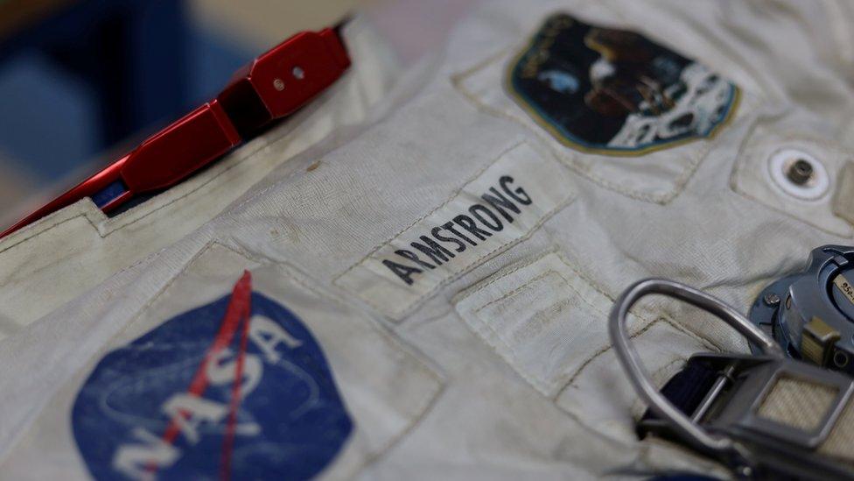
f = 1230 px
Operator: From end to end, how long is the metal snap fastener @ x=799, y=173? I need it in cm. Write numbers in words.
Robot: three centimetres
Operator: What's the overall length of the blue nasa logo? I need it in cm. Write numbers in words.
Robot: nine centimetres
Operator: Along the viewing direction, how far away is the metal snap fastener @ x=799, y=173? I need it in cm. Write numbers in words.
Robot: fifty-five centimetres
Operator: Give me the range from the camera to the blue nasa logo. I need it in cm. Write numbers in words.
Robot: forty-two centimetres
